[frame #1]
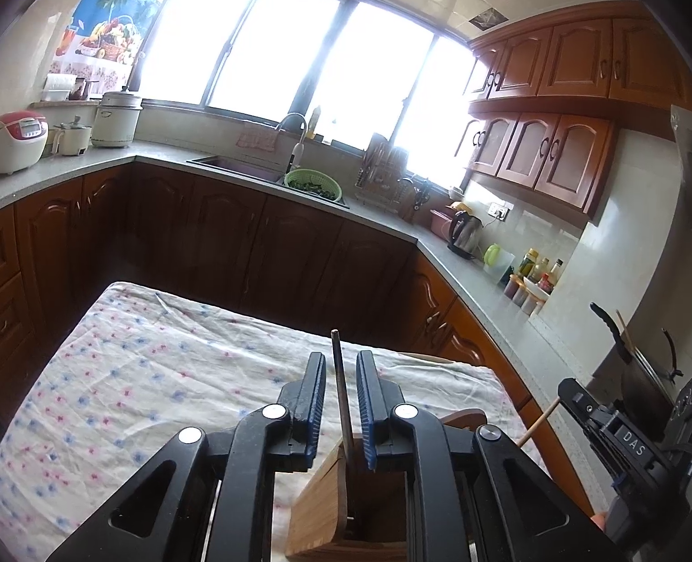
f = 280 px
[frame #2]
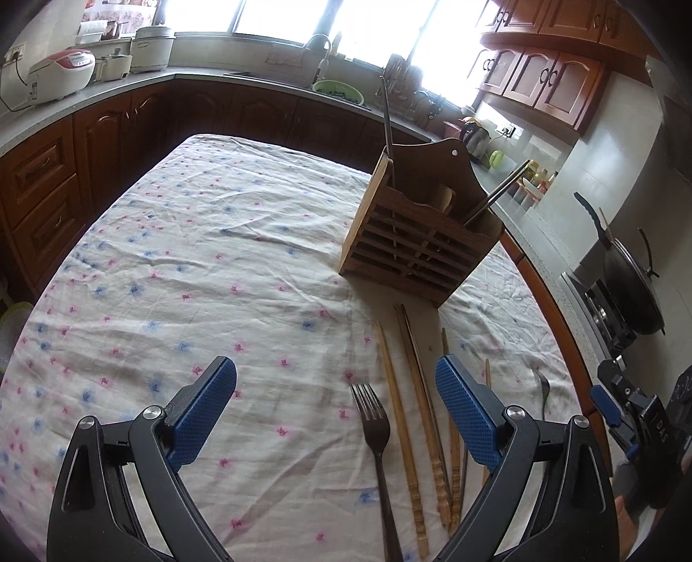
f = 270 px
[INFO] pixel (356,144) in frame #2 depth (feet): 4.1
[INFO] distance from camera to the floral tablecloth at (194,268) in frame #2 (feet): 0.8
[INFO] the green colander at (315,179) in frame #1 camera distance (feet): 4.7
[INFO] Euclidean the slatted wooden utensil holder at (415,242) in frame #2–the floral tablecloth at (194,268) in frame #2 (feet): 0.7
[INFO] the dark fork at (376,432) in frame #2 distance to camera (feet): 0.6
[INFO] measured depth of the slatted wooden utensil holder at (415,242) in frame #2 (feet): 0.9
